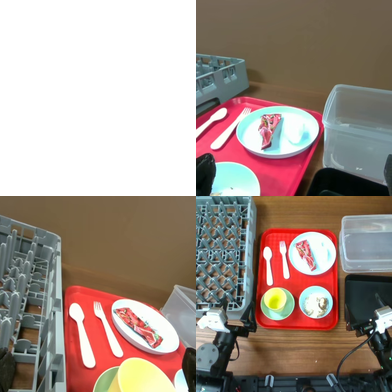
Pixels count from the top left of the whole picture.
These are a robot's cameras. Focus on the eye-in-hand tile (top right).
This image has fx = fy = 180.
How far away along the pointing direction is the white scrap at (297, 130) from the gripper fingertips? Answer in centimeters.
26.2 cm
